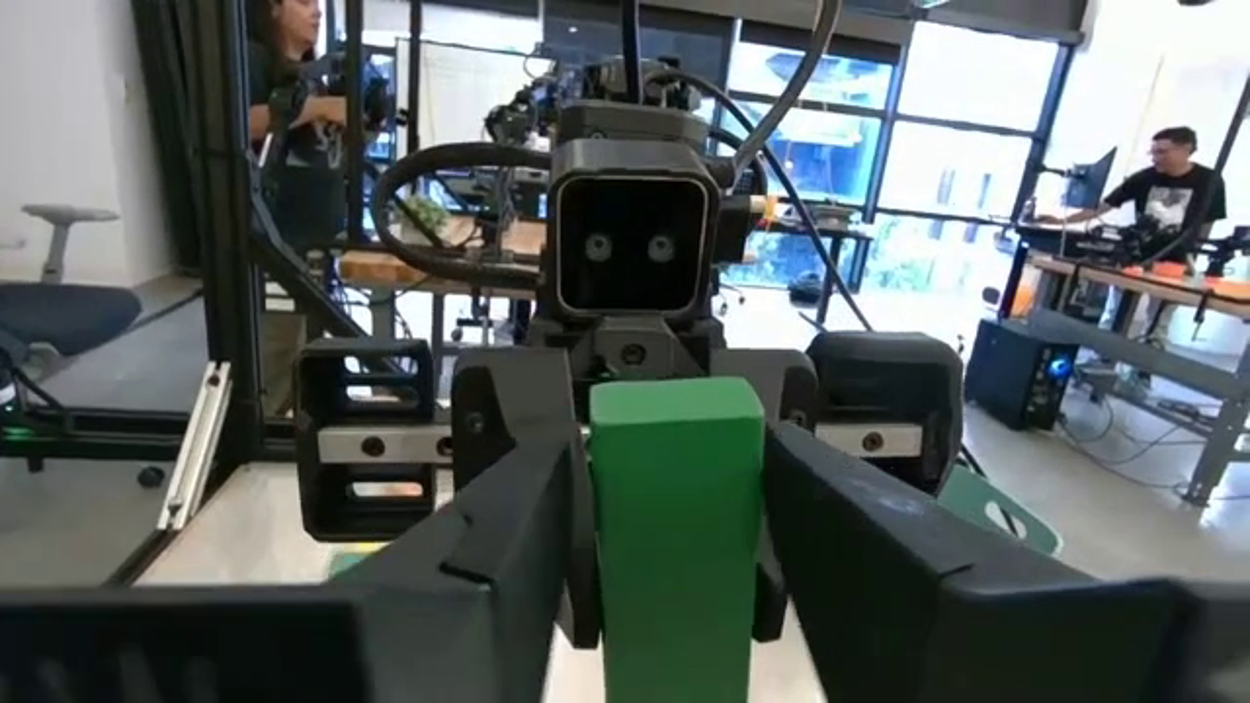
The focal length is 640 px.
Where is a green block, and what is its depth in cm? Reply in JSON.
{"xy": [674, 428], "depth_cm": 9.1}
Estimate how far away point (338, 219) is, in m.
1.736
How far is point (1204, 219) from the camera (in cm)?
303.3
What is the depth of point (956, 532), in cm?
6.8
